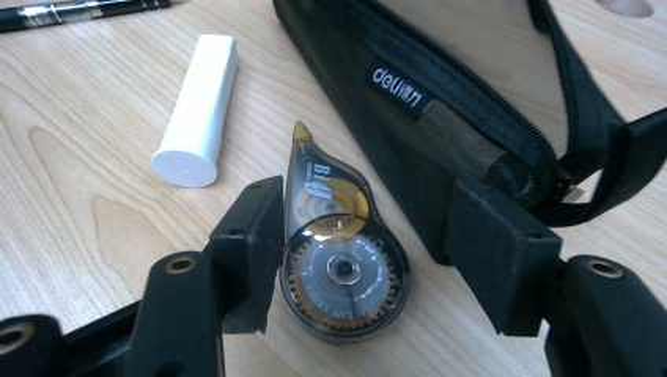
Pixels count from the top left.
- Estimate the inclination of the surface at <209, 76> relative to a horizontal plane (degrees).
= 5
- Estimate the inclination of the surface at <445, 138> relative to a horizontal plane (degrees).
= 78
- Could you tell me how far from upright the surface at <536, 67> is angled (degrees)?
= 90
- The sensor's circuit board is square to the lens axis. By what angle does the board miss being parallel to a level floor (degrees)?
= 33
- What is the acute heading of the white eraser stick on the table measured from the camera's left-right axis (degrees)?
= 89
